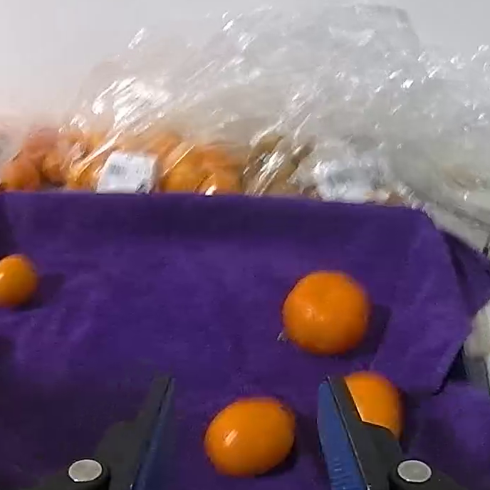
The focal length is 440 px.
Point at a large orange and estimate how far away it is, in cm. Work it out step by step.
Pixel: (327, 307)
Endpoints: (282, 313), (369, 313)
Size in the image = 369 - 282 = 87 px
True size ~ 4.3 cm
Depth = focal length * true size / size in the image = 440 * 4.3 / 87 = 21.7 cm
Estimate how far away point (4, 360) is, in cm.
22.6
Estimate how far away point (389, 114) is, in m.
0.303
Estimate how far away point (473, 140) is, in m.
0.299
